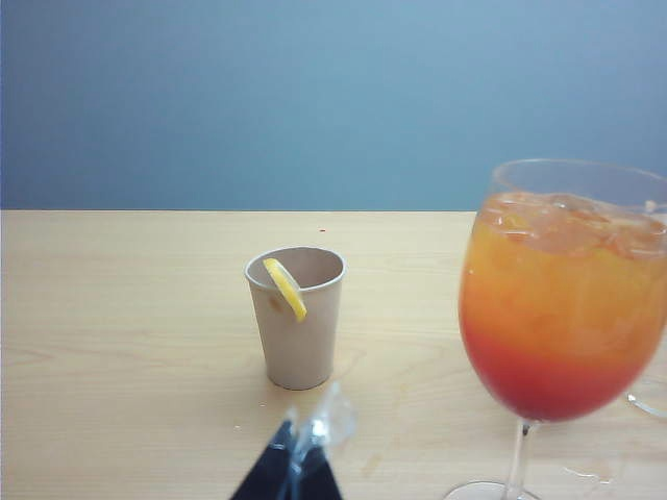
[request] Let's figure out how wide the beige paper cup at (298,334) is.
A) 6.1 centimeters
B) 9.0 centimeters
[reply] A)
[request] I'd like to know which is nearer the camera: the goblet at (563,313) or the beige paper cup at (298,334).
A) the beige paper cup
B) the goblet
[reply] B)
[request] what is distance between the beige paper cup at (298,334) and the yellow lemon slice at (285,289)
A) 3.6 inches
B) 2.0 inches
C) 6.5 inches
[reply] B)
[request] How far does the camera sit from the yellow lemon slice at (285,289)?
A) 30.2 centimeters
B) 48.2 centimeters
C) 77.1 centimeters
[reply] A)
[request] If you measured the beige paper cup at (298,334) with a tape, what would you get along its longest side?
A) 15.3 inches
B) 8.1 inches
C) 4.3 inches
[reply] C)
